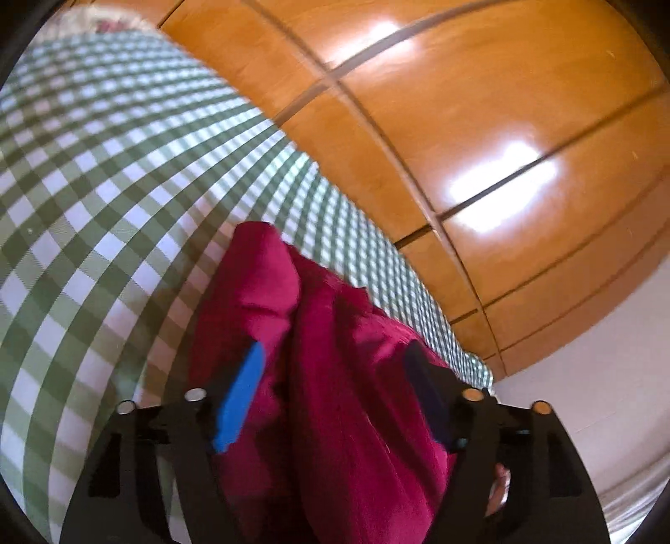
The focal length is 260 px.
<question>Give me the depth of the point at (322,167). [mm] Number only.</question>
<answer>500</answer>
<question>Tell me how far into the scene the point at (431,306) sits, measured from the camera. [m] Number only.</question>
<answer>0.65</answer>
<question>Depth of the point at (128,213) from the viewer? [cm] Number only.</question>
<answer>12</answer>
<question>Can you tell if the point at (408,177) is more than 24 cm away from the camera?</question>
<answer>Yes</answer>
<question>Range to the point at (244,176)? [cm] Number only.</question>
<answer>26</answer>
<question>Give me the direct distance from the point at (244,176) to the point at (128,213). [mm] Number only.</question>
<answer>157</answer>
